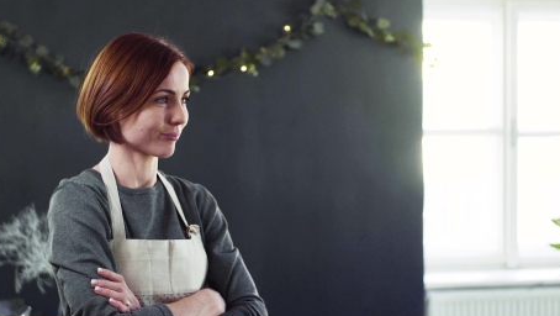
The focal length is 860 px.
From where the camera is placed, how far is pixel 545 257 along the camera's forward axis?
5.05m

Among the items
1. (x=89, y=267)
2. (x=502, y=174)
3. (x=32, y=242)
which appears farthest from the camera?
(x=502, y=174)

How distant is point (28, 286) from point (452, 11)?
278 centimetres

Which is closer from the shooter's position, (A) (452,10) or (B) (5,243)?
(B) (5,243)

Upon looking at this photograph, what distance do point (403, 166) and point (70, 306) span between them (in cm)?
296

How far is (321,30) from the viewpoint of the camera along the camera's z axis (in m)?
4.29

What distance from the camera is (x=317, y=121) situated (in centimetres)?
436

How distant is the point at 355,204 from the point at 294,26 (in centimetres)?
96

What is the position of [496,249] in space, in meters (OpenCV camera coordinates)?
(1.25, 0.53, 5.00)

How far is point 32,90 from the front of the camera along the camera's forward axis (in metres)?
4.11

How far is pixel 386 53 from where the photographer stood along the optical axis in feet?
14.5

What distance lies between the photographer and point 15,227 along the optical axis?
410cm

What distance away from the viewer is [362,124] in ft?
14.4

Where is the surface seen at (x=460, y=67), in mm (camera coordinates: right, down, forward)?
(1044, -524, 4990)

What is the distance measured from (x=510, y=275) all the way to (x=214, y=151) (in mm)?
1809

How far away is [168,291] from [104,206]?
0.23 metres

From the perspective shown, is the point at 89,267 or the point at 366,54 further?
the point at 366,54

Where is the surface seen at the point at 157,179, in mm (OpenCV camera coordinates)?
(-271, 48, 1890)

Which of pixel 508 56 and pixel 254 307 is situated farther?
pixel 508 56

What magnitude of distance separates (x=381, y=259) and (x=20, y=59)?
2064 millimetres

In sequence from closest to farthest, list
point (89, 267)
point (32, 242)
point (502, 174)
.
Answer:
point (89, 267)
point (32, 242)
point (502, 174)

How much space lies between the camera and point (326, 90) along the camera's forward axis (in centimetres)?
437

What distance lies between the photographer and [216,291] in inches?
74.0
